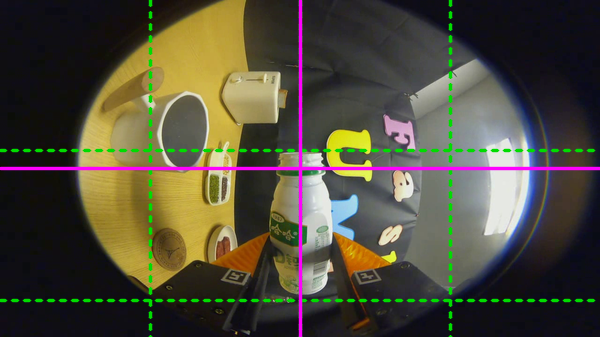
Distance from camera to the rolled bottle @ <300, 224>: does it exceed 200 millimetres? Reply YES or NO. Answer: NO
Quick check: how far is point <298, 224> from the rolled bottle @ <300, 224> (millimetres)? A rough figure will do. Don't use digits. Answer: Two millimetres
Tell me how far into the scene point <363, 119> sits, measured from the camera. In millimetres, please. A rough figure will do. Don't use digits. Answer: Nine hundred ninety-two millimetres
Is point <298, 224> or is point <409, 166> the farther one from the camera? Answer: Point <409, 166>
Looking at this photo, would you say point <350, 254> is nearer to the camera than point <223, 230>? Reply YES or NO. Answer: YES
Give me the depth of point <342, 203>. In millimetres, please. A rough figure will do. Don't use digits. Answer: Eight hundred sixty-seven millimetres
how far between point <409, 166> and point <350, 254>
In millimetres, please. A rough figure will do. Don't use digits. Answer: One thousand two hundred forty-one millimetres
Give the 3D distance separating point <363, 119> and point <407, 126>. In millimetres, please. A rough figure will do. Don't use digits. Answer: Five hundred ten millimetres
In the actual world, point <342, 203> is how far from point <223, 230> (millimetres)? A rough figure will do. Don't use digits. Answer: Six hundred fifty-five millimetres
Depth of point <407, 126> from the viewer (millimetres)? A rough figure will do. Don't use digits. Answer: One thousand ninety-one millimetres
